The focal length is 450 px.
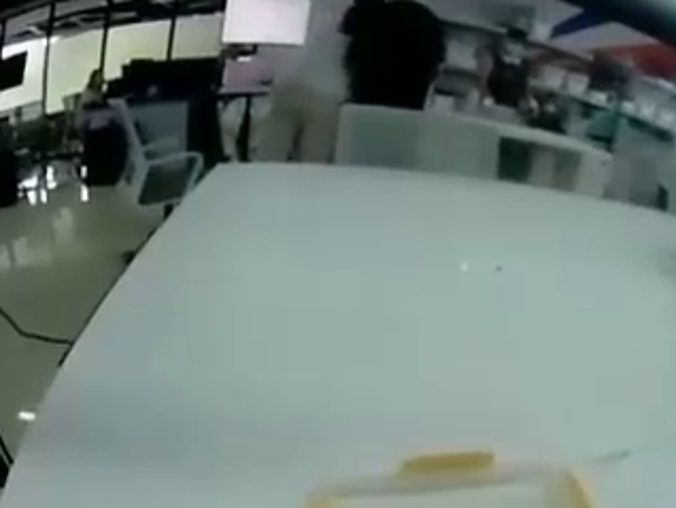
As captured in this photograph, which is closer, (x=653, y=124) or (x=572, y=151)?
(x=572, y=151)

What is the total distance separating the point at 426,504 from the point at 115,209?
3244 mm

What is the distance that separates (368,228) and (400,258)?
11.9cm

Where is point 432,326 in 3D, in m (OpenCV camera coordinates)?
(0.097, 0.074, 0.450)

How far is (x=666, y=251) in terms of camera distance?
78.6 centimetres

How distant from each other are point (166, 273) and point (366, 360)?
0.307m

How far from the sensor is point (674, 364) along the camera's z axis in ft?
1.281

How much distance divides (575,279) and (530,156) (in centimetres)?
299.4

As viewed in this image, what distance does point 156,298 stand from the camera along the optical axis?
0.495m

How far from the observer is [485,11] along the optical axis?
3.956m

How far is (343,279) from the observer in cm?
54.4

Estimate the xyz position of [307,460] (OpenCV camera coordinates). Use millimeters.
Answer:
(-26, 137, 286)

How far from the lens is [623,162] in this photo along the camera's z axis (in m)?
1.903

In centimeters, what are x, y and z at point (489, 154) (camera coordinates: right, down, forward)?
(39.3, -28.1, 115.5)

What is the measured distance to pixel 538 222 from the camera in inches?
33.50

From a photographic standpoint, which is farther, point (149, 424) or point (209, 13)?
point (209, 13)

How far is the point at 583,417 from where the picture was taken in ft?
1.044

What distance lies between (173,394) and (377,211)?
532 mm

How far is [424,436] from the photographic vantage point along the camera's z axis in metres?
0.306

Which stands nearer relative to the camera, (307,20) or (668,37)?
(307,20)

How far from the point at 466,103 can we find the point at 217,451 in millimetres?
4336

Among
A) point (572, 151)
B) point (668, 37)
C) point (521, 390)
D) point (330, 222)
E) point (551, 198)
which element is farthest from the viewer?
point (668, 37)

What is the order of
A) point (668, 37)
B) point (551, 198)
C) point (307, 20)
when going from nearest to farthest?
point (551, 198) < point (307, 20) < point (668, 37)
